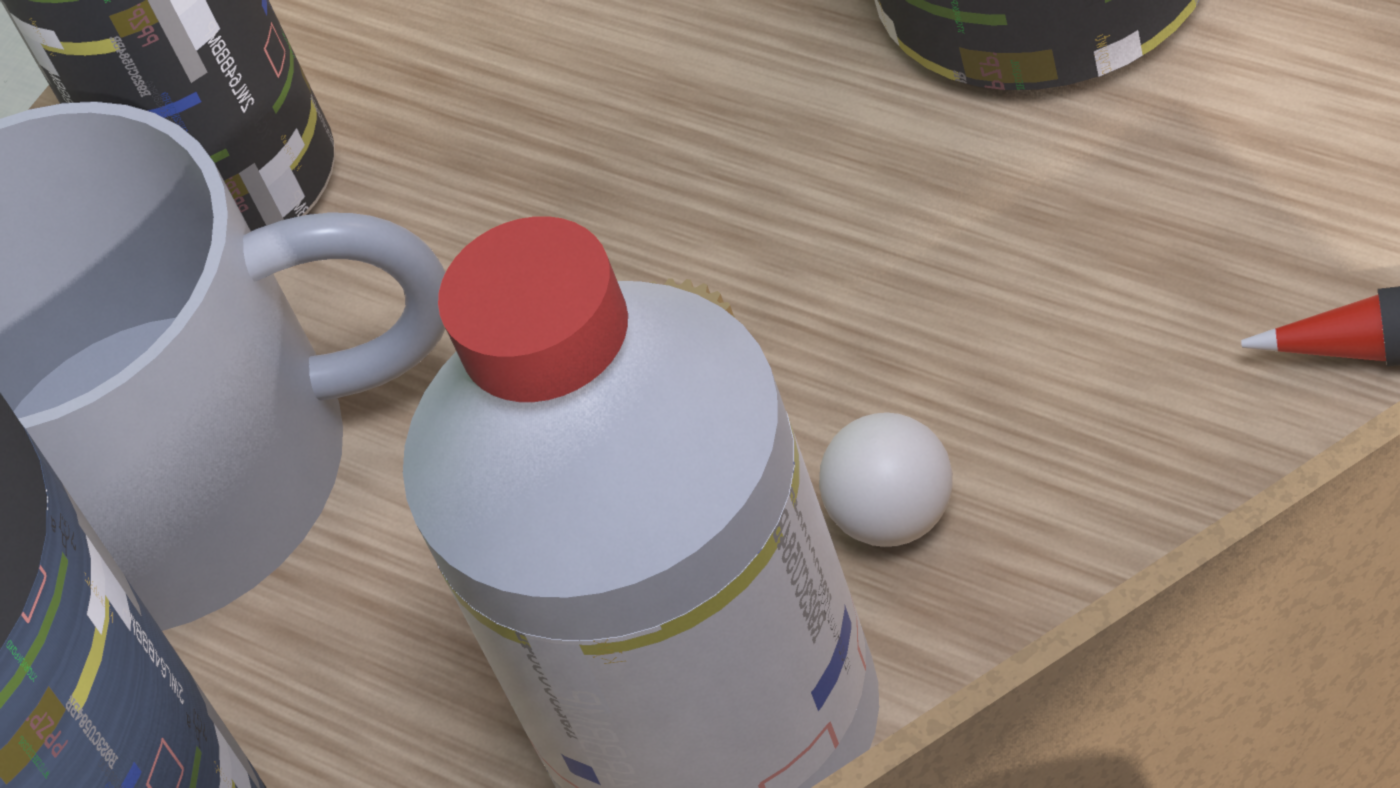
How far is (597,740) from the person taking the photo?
1.941 feet

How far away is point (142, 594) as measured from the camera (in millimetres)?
681

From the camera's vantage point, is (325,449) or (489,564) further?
(325,449)

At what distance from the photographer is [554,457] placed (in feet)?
1.783

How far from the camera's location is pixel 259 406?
67.0 cm

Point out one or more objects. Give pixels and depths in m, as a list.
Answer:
- bottle [633,526]: 0.547 m

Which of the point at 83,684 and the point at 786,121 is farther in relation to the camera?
the point at 786,121

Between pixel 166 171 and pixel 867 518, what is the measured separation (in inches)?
6.81

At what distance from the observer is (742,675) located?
0.581 m

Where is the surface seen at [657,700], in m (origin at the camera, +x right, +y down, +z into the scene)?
(-0.008, 0.056, 0.577)

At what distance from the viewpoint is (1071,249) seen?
0.698 meters

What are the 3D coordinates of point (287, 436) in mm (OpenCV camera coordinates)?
(-88, 9, 683)

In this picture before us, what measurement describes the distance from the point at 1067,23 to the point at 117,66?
8.22 inches

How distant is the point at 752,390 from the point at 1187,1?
0.676ft

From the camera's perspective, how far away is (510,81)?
76.7 centimetres

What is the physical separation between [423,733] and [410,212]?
14.4 centimetres

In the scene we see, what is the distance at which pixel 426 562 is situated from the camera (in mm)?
687

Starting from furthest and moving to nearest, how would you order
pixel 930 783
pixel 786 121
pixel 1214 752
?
pixel 786 121, pixel 1214 752, pixel 930 783
